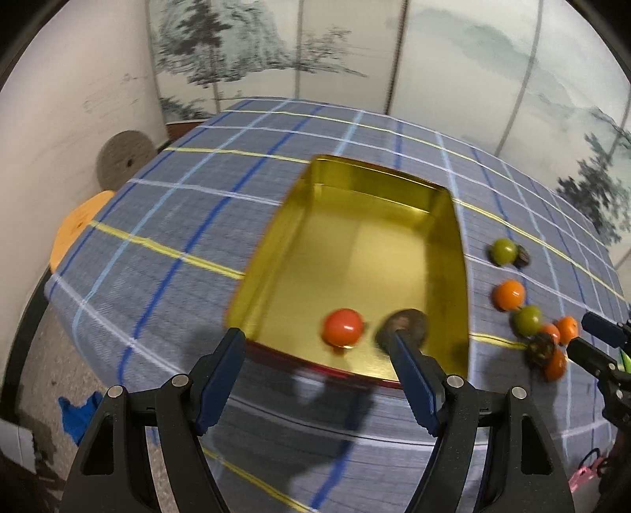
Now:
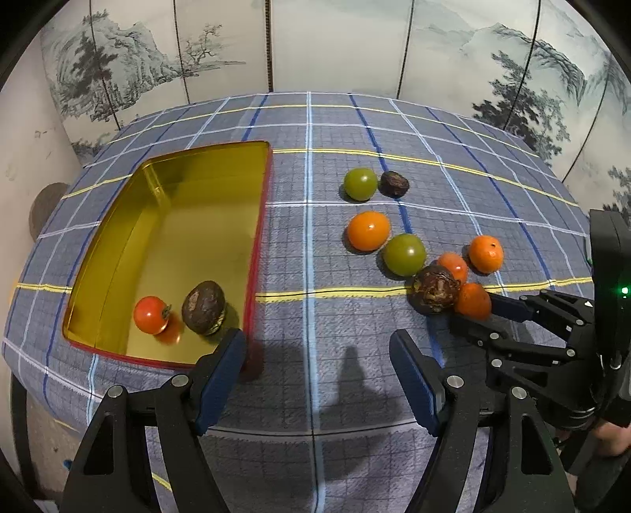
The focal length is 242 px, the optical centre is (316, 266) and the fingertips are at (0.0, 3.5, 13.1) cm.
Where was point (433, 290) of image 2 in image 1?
[544, 351]
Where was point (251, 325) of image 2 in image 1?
[466, 357]
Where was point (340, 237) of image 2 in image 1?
[489, 293]
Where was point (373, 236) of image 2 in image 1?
[514, 301]
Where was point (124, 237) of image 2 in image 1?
[283, 225]
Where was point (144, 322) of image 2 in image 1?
[339, 334]
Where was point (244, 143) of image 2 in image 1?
[422, 180]
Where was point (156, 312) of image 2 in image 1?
[356, 327]
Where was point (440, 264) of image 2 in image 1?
[546, 332]
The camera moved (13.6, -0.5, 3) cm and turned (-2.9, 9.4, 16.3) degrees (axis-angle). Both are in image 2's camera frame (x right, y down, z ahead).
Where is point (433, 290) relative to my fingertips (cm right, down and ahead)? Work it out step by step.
Match in image 1: (544, 351)
Lens distortion: too large to triangulate
Estimated depth: about 16.7 cm
Right of the camera: about 8.9 cm
Down from the camera: about 1.7 cm
Offset = (right, down, depth) - fingertips = (8.9, 1.7, 16.7) - (0.0, 3.5, 13.1) = (8.9, -1.8, 3.6) cm
Is that point where the fingertips would close? no
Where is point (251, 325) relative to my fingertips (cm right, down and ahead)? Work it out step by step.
Match in image 1: (466, 357)
Lens distortion: too large to triangulate
Estimated depth: about 13.4 cm
Right of the camera: about -3.8 cm
Down from the camera: about 3.4 cm
Offset = (right, down, depth) - fingertips = (-3.8, 3.4, 13.4) - (0.0, 3.5, 13.1) = (-3.8, -0.1, 0.3) cm
Is that point where the fingertips would close? maybe
